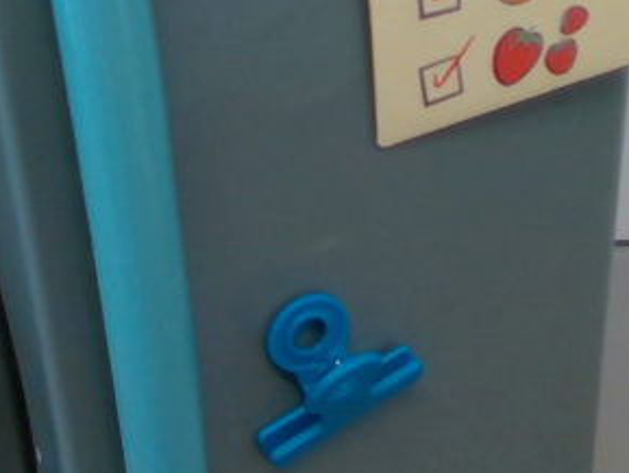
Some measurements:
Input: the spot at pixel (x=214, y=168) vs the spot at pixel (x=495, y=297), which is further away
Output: The spot at pixel (x=495, y=297).
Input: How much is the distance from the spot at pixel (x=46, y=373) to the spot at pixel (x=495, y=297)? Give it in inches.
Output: 4.8 in.
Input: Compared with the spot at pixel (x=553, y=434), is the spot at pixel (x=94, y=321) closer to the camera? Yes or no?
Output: Yes.
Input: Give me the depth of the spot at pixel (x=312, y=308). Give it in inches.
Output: 12.5 in.
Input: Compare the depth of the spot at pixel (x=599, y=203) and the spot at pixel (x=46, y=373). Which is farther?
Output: The spot at pixel (x=599, y=203).
